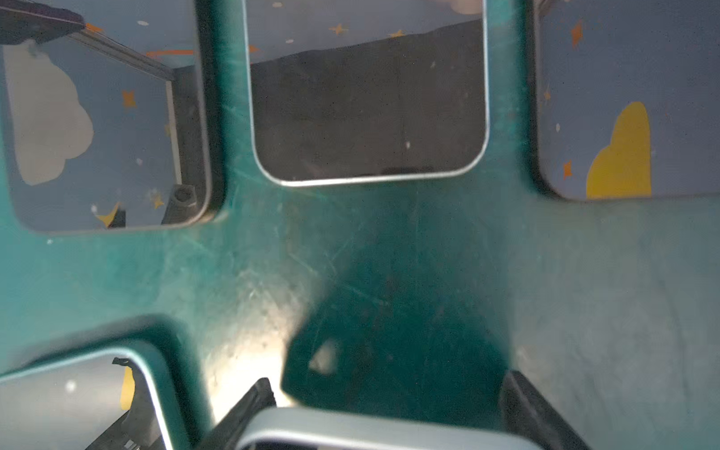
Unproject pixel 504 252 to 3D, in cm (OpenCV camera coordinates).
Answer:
(4.5, 0.8, 9.1)

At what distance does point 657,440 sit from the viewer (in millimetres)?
87

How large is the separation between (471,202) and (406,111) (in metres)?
0.033

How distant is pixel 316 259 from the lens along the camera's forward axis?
100 millimetres

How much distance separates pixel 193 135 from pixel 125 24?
0.130 feet

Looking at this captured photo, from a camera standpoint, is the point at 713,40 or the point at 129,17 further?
the point at 129,17

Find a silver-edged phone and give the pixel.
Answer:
(391, 437)

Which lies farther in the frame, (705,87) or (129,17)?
(129,17)

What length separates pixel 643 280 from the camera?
0.085 meters

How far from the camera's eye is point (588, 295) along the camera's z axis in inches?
3.44

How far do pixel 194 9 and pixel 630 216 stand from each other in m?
0.145

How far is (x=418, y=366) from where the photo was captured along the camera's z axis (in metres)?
0.097

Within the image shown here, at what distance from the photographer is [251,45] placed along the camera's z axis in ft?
0.315

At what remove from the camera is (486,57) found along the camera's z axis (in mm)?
84

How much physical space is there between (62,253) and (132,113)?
0.055m

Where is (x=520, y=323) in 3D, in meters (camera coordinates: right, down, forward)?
(0.051, 0.029, 0.091)

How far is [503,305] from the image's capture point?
9.2 cm
